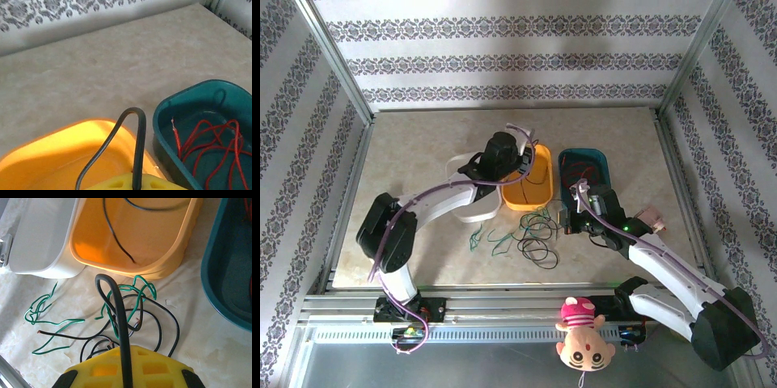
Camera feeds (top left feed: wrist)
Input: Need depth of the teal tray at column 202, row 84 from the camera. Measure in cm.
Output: 32.6 cm
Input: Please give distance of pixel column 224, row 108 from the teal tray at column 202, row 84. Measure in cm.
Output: 6.8 cm
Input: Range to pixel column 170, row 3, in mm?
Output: 588 mm
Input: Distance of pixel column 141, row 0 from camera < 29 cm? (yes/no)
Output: No
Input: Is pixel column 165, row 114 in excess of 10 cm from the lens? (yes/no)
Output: Yes
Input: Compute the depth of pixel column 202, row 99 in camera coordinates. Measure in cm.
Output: 34.9 cm
